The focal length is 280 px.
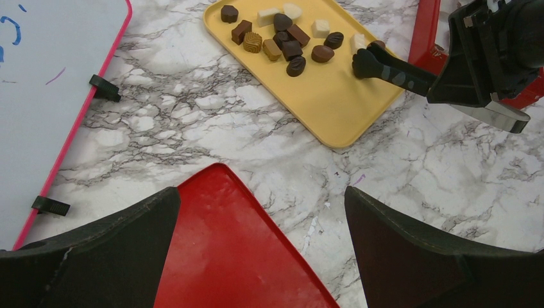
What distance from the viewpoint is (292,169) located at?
378 mm

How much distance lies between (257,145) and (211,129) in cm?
6.6

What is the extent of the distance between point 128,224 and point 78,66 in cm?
31.6

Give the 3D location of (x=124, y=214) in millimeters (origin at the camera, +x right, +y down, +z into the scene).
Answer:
(-55, 21, 101)

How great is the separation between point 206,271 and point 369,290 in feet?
0.804

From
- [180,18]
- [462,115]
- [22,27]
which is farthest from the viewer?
[462,115]

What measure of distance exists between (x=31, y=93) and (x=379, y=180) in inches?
16.86

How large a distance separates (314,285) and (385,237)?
0.866ft

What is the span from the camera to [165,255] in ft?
0.428

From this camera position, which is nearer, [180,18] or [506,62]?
[506,62]

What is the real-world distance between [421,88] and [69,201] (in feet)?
1.489

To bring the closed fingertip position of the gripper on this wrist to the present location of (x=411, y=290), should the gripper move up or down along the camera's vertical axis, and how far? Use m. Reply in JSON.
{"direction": "down", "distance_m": 0.020}

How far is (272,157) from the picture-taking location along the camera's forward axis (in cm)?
37.9

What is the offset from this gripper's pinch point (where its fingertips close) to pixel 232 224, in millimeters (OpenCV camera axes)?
(-44, 62, 188)

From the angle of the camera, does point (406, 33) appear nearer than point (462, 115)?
No

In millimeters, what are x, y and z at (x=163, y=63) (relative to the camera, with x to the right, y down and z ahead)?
(-159, -134, 398)

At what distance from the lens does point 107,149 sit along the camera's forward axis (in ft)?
1.121

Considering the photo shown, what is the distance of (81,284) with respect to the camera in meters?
0.073

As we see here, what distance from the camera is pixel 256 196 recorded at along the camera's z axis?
35.7 cm

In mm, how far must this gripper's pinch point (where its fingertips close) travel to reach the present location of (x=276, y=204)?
213

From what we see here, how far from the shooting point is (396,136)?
429 mm

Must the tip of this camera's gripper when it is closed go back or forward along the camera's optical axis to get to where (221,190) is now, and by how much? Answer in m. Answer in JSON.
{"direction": "forward", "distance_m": 0.199}

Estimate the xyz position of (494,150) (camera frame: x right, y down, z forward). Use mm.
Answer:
(365, -11, 456)

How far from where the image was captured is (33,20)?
0.287 m

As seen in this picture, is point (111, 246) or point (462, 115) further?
point (462, 115)

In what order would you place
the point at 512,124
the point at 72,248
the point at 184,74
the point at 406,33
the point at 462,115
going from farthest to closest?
the point at 406,33
the point at 462,115
the point at 184,74
the point at 512,124
the point at 72,248

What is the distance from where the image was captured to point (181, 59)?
15.97 inches
